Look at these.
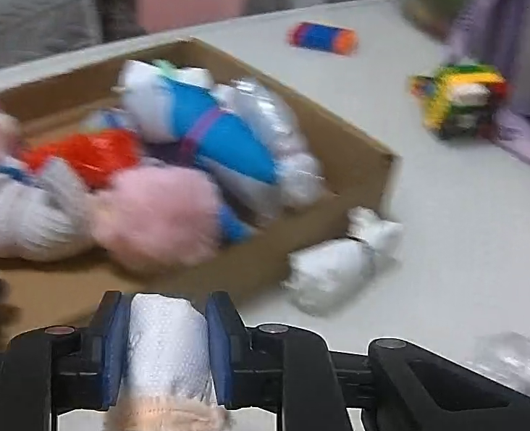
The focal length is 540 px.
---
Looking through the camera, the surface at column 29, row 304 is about 26.8 centimeters away.
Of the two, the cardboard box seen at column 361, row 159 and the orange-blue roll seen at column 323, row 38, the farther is the orange-blue roll.
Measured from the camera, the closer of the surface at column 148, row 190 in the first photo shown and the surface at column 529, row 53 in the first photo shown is the surface at column 148, row 190 in the first photo shown.
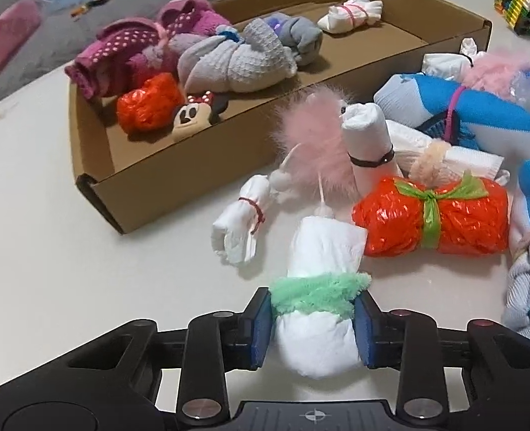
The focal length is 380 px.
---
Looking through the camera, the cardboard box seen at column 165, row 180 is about 21.8 centimeters away.
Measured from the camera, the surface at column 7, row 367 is 18.4 centimeters away.
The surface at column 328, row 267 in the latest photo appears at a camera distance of 15.0 centimeters.
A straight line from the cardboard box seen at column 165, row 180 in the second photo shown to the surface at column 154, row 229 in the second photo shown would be 3.2 centimeters long.
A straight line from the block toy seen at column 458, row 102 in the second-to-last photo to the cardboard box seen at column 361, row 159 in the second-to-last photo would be 12.4 centimeters long.
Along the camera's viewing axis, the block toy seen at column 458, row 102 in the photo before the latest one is 39.4 centimeters out.
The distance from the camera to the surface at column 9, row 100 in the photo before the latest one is 37.2 centimeters.
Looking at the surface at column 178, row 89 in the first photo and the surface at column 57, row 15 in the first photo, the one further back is the surface at column 57, row 15 in the first photo.
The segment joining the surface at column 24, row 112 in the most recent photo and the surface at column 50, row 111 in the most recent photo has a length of 6.4 centimeters.
